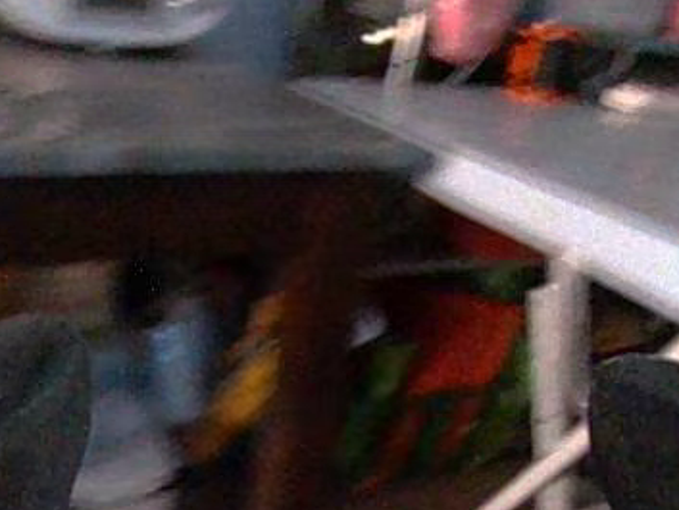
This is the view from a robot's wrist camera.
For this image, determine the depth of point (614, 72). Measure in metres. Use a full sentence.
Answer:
The range from the camera to point (614, 72) is 1.050 m.
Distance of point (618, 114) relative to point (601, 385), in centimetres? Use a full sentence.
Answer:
The estimated distance from point (618, 114) to point (601, 385) is 93.1 cm.
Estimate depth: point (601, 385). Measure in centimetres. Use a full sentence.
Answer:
The distance between the lens and point (601, 385) is 10.1 cm.
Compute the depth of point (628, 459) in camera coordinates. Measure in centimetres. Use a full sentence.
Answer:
From the viewpoint of this photo, point (628, 459) is 9.3 cm away.
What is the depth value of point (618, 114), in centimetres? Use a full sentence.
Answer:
Relative to the camera, point (618, 114) sits at a depth of 96.4 cm.
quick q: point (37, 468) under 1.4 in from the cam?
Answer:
no
